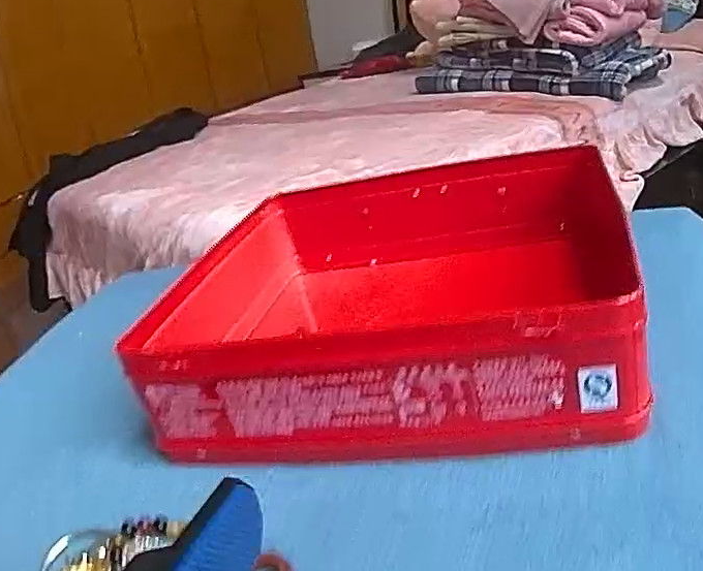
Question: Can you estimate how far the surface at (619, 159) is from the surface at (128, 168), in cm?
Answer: 127.2

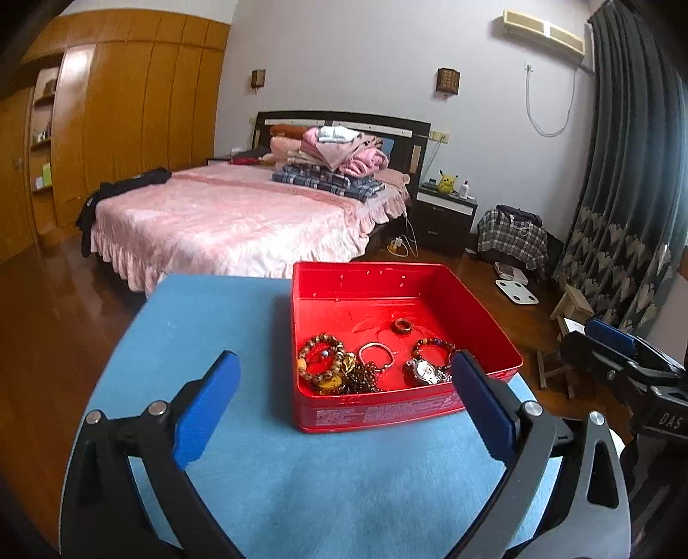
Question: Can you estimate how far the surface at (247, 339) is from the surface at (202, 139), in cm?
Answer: 361.4

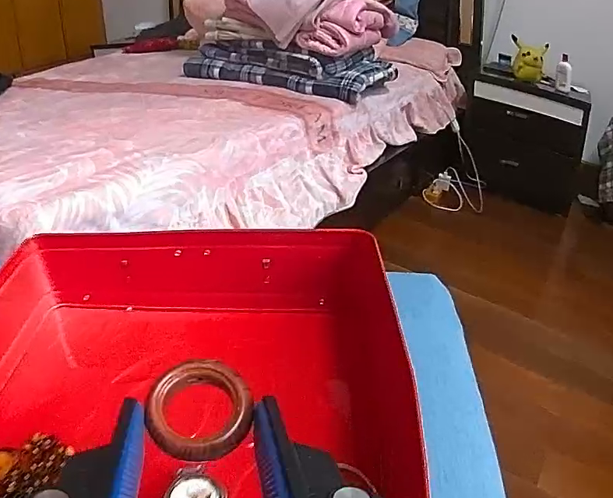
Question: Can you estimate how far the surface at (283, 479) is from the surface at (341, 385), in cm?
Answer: 21.2

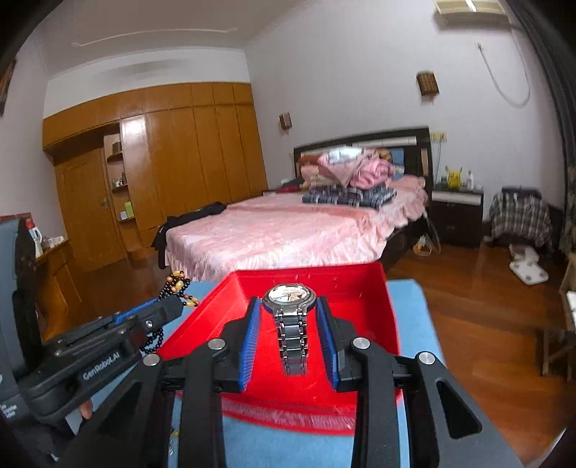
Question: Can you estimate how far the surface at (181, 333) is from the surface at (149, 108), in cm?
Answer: 343.2

